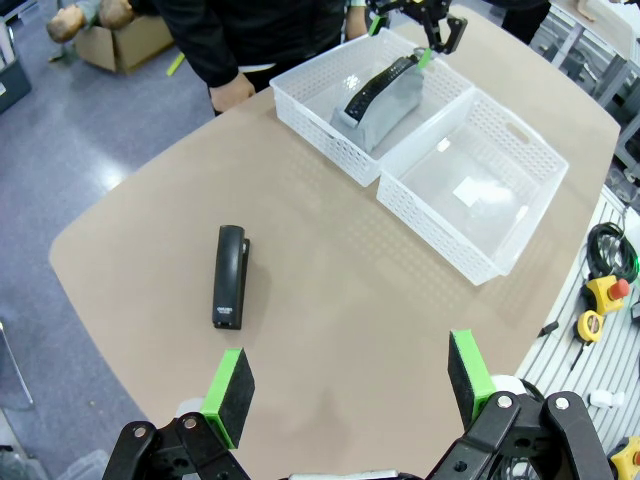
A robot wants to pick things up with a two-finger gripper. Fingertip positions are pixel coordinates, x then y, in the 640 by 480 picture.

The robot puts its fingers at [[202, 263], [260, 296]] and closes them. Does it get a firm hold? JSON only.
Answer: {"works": true}

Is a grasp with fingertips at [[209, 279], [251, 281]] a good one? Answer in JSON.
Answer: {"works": true}

